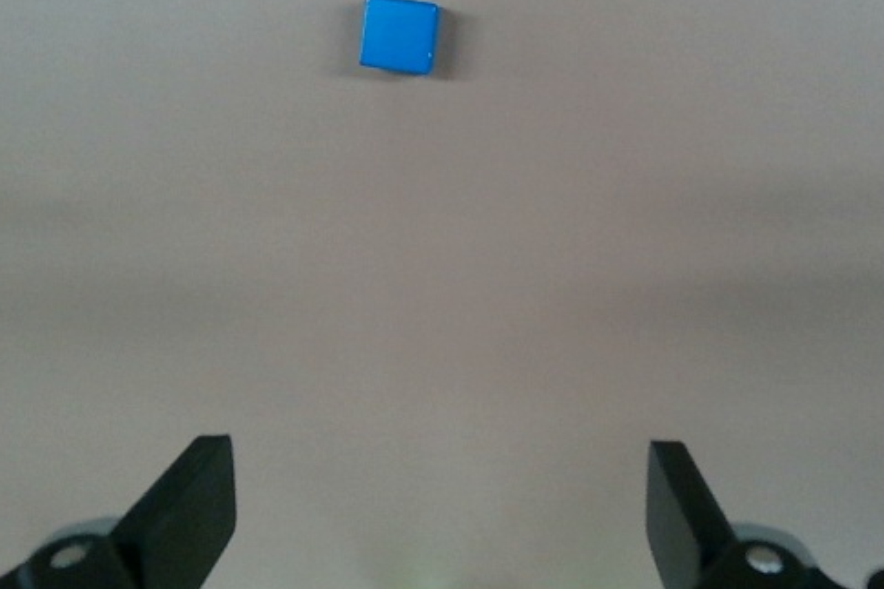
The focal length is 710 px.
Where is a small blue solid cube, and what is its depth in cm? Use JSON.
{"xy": [400, 33], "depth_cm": 49.6}
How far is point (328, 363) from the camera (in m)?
0.609
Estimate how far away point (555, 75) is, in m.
0.549
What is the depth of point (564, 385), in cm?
61.4
